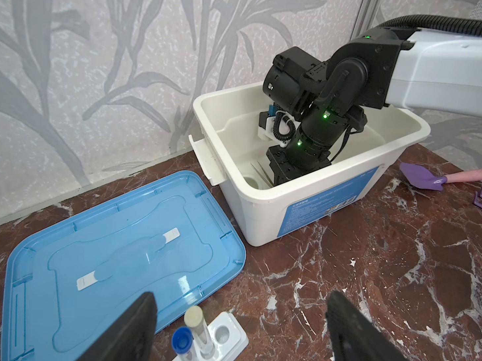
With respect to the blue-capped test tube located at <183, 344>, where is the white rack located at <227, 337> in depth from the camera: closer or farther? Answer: farther
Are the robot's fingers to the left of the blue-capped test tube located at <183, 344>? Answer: Nope
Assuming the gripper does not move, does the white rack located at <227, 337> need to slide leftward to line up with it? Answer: Nope
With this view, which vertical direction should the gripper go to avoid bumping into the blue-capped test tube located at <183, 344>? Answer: up
